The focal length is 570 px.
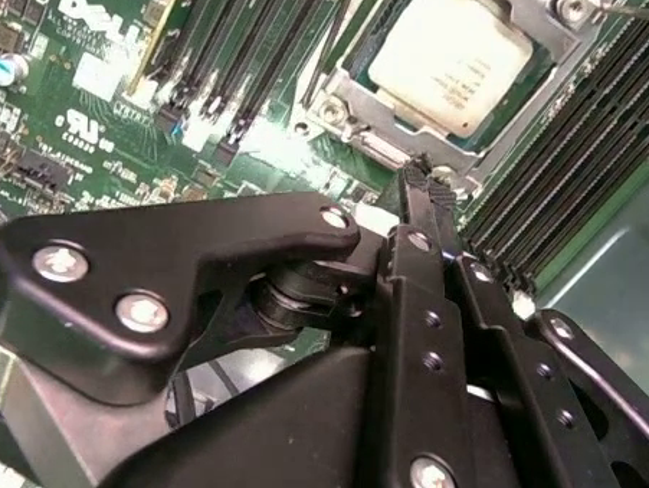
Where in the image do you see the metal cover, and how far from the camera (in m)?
(346, 107), 0.189 m

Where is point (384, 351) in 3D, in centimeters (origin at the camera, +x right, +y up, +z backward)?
(0.9, -1.6, -8.4)

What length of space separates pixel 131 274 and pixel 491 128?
15.1 cm

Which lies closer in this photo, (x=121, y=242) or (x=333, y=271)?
(x=121, y=242)

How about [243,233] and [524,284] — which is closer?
[243,233]

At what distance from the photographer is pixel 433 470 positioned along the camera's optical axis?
0.065 m

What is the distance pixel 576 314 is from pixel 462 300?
118mm

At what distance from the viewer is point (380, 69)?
181mm

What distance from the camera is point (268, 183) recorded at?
0.212 m

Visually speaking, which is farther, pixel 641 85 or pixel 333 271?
pixel 641 85

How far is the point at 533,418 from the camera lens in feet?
0.265

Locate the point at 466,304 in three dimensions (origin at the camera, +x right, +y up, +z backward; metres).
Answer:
(0.029, -0.012, -0.113)

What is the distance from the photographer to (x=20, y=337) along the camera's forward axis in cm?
7.0

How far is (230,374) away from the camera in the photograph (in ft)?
0.911

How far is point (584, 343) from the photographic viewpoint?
0.376 ft

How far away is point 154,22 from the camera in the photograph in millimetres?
184

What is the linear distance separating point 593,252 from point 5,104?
0.220 metres

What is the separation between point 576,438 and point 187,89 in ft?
0.513
